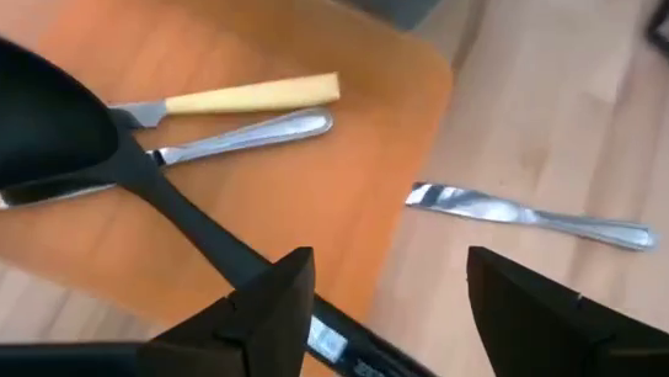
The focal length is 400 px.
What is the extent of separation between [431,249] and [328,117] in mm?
111

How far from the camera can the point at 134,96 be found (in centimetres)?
25.6

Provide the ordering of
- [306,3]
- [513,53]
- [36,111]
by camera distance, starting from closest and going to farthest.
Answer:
1. [36,111]
2. [306,3]
3. [513,53]

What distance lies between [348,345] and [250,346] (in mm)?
103

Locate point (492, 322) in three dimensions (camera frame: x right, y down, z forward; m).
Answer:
(0.035, 0.030, 0.086)

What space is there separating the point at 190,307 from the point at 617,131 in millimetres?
344

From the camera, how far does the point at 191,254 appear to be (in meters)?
0.242

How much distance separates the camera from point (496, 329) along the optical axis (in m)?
0.084

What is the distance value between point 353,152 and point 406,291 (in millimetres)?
99

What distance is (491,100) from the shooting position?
0.297m

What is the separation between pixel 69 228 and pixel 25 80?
8.3cm

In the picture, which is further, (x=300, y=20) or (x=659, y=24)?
(x=659, y=24)

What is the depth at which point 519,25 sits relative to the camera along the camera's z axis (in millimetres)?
315

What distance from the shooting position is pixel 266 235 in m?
0.251

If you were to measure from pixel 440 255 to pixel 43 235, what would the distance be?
0.240 meters

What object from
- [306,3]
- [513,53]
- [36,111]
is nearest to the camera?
[36,111]

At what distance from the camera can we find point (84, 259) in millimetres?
232

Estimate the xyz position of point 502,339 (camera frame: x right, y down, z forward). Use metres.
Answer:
(0.036, 0.032, 0.082)

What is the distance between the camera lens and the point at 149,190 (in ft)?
0.755

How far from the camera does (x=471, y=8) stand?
0.312 m

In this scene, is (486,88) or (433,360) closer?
(433,360)

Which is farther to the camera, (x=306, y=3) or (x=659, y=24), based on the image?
(x=659, y=24)

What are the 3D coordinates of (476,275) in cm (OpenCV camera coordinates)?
(3.5, 2.1, 9.4)
